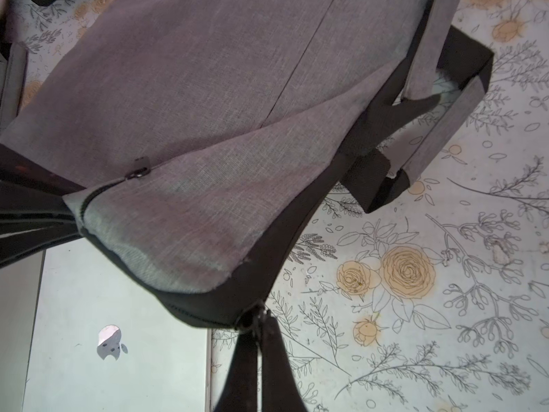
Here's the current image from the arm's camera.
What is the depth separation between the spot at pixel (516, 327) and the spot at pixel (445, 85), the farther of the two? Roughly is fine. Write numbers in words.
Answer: three centimetres
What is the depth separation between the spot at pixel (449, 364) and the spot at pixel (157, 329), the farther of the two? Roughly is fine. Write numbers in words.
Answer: four centimetres
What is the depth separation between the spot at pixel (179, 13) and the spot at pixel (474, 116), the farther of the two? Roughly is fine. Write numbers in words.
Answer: three centimetres
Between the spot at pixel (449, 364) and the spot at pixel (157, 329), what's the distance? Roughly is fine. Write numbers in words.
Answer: twenty-five centimetres
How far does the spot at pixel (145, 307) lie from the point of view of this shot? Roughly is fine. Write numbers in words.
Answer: twenty-three centimetres
